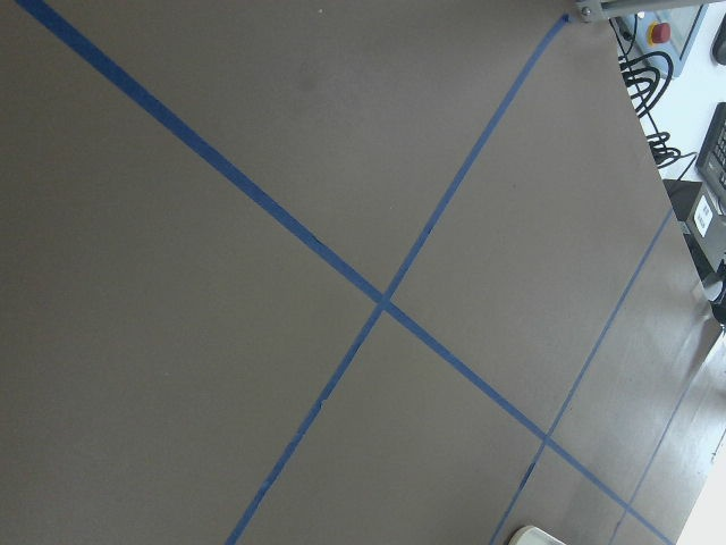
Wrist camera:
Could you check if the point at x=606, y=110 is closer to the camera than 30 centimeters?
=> No
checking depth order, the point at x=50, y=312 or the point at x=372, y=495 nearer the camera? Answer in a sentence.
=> Between the point at x=50, y=312 and the point at x=372, y=495, the one that comes first in depth is the point at x=50, y=312.
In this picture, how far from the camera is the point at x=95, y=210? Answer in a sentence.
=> The point at x=95, y=210 sits 31.7 centimeters from the camera.
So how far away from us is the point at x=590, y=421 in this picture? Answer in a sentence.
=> Seen from the camera, the point at x=590, y=421 lies at a depth of 78.3 centimeters.
